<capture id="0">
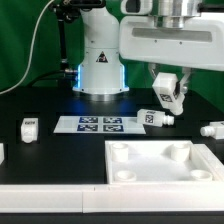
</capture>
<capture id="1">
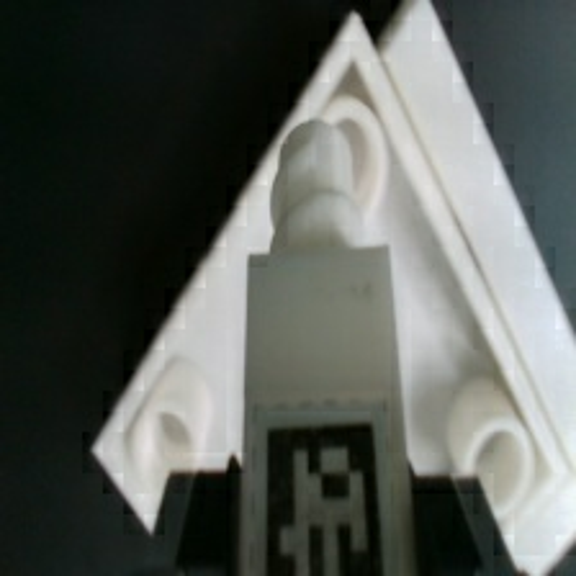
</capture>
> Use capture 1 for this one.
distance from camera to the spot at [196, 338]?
21.7 cm.
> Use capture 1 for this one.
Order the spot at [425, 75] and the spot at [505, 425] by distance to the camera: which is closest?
The spot at [425, 75].
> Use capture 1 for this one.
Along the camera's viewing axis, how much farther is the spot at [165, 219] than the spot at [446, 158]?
3.4 cm.
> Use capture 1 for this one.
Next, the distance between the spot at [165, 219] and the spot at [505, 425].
17.8 cm.
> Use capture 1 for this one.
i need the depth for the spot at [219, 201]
20.7 cm.
